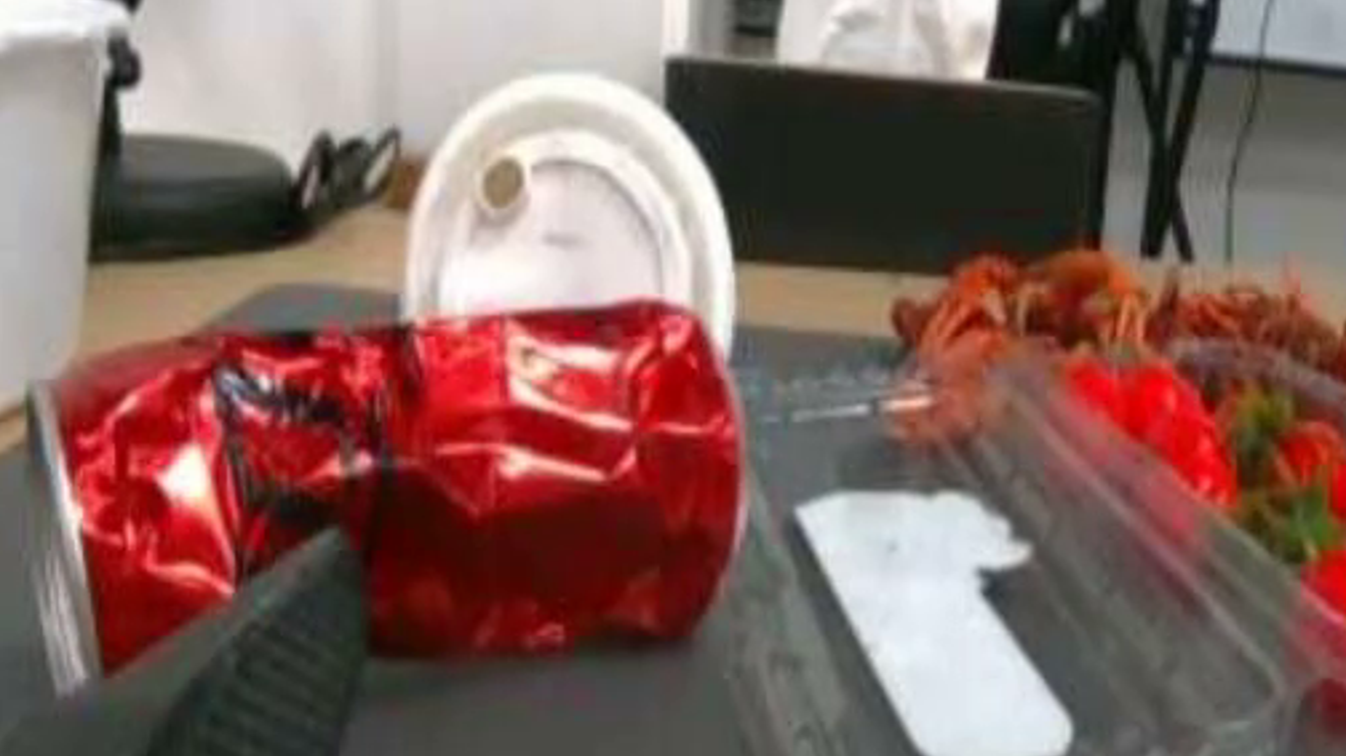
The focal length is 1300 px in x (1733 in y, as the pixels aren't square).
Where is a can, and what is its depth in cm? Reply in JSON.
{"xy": [524, 471], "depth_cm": 25.0}
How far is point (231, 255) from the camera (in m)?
0.60
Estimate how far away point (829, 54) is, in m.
0.71
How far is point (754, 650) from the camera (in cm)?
27.9
